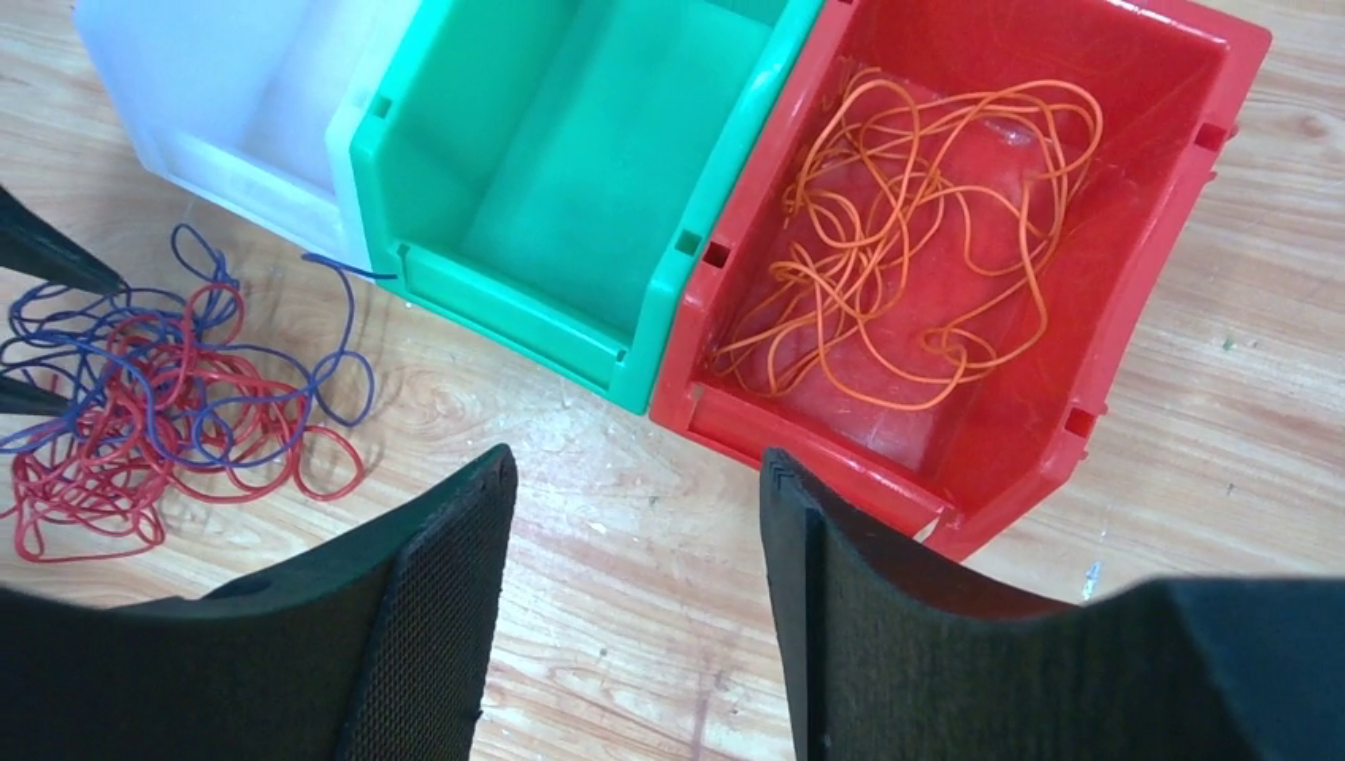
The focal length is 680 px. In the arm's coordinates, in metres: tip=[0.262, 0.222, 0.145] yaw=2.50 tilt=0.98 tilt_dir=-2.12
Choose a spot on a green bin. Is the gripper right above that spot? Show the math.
Green bin: at (460, 111)
Spot straight below the gripper: (695, 458)
Error right in the image ≈ -0.082 m
Error up in the image ≈ 0.127 m
Image right, in the arm's axes = (cos(yaw), sin(yaw)) = (cos(2.50), sin(2.50)) = (-0.801, 0.598)
Image up, in the arm's axes = (-sin(yaw), cos(yaw)) = (-0.598, -0.801)
Move = error right · image right + error up · image up = -0.082 · (-0.801, 0.598) + 0.127 · (-0.598, -0.801) = (-0.010, -0.151) m
Goal = tip + move = (0.262, 0.222) + (-0.010, -0.151) = (0.252, 0.071) m
Length of the move = √((-0.010)² + (-0.151)²) = 0.151 m
Lined up (within 0.02 m)? 0.151 ≥ 0.02, so no
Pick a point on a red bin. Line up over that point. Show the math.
Red bin: at (1174, 206)
Spot straight below the gripper: (695, 458)
Error right in the image ≈ 0.143 m
Error up in the image ≈ 0.072 m
Image right, in the arm's axes = (cos(yaw), sin(yaw)) = (cos(2.50), sin(2.50)) = (-0.801, 0.598)
Image up, in the arm's axes = (-sin(yaw), cos(yaw)) = (-0.598, -0.801)
Move = error right · image right + error up · image up = 0.143 · (-0.801, 0.598) + 0.072 · (-0.598, -0.801) = (-0.158, 0.028) m
Goal = tip + move = (0.262, 0.222) + (-0.158, 0.028) = (0.104, 0.250) m
Length of the move = √((-0.158)² + 0.028²) = 0.160 m
Lined up before moving (within 0.02 m)? 0.160 ≥ 0.02, so no
